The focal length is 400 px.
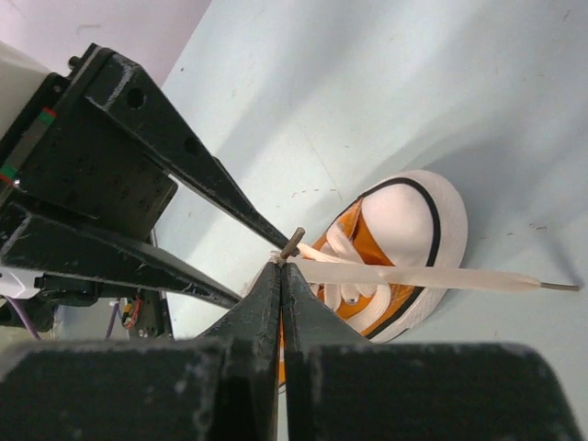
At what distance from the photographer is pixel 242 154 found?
1.444ft

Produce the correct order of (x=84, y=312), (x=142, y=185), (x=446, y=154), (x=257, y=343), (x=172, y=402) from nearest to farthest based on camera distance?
(x=172, y=402) < (x=257, y=343) < (x=142, y=185) < (x=446, y=154) < (x=84, y=312)

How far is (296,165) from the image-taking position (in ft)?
1.23

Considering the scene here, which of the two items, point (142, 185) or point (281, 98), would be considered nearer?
point (142, 185)

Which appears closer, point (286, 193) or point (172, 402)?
point (172, 402)

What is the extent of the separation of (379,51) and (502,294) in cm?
20.5

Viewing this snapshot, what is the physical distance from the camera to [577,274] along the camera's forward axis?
20.7cm

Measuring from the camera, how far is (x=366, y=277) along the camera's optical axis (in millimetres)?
199

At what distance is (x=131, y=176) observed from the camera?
179 millimetres

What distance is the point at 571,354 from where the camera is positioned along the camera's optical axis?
8.04 inches

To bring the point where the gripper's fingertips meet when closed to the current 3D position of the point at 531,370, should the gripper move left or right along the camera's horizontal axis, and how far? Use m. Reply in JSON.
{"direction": "right", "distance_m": 0.025}

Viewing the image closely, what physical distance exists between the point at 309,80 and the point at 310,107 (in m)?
0.03

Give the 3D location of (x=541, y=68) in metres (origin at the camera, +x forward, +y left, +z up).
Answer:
(0.231, -0.143, 0.088)

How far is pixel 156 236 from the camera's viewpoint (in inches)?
22.74

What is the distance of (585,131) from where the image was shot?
8.32 inches

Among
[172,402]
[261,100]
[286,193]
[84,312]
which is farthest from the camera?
[84,312]

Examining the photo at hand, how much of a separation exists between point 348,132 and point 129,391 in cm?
31.8

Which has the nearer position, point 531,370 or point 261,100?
point 531,370

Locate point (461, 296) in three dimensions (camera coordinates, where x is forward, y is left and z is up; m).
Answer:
(0.248, -0.104, -0.047)

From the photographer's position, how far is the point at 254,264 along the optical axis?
0.40 m

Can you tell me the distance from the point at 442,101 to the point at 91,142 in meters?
0.22

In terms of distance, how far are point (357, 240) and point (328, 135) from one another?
129 mm

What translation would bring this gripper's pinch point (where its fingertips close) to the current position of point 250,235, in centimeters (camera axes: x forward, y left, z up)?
(26.3, 4.1, 0.2)

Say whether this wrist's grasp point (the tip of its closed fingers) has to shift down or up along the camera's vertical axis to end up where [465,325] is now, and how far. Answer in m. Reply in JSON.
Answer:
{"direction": "down", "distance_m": 0.046}

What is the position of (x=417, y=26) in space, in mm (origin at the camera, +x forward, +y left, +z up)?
(295, -92, 145)

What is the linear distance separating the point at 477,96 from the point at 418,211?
0.299 feet

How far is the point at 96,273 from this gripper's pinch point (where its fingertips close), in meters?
0.08
